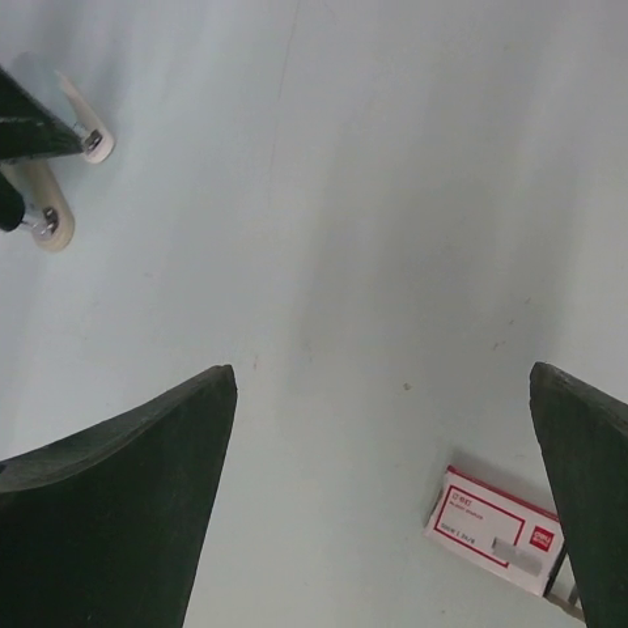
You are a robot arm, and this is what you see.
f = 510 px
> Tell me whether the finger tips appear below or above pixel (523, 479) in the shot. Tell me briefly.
The finger tips appear above pixel (523, 479) in the shot.
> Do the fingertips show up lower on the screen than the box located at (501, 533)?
No.
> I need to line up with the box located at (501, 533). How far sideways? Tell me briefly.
2.5 inches to the right, more or less.
